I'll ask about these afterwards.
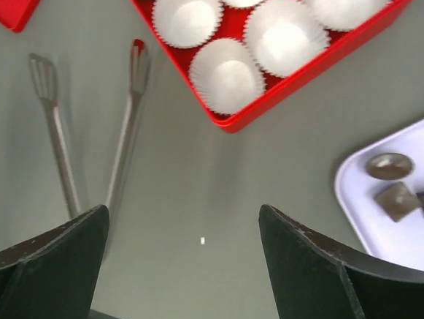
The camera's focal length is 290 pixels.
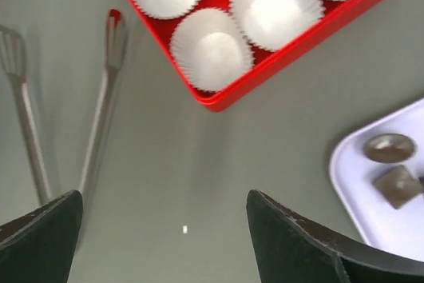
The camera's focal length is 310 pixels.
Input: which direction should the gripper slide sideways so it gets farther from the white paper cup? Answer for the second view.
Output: left
